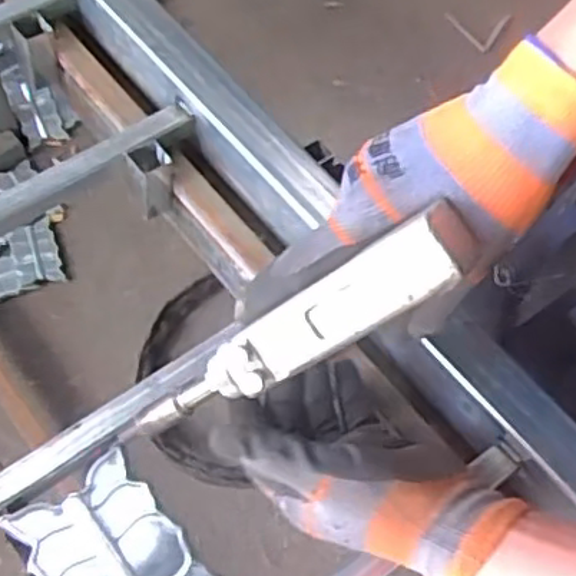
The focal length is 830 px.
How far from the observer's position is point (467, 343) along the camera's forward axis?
1.749 ft

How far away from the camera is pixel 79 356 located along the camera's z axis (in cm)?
150.0

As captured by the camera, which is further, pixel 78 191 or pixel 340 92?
pixel 340 92

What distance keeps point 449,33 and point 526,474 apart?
63.40 inches

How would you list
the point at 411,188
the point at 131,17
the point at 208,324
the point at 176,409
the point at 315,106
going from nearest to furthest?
the point at 411,188, the point at 176,409, the point at 131,17, the point at 208,324, the point at 315,106

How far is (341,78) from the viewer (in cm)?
187.0

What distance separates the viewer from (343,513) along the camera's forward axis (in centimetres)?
42.1

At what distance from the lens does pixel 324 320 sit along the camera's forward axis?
0.39 meters

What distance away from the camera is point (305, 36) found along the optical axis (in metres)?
1.92

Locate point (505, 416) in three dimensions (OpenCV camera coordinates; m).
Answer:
(0.133, 0.079, 0.506)

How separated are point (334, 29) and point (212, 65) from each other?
1385mm

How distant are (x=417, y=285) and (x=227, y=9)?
1.69m

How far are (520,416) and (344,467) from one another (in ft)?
0.47

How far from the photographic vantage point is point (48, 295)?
1.53 m

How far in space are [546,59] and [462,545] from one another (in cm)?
23.2

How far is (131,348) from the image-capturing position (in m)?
1.51

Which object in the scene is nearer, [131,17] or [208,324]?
[131,17]

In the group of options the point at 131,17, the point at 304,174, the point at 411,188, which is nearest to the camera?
the point at 411,188

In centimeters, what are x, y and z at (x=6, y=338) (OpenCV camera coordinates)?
(-50.6, 9.2, 149.8)

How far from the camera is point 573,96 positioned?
1.214ft

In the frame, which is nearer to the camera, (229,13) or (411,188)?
(411,188)

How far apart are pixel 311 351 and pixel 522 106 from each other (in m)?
0.15

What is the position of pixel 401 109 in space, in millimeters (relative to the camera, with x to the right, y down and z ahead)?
(248, -388, 1830)
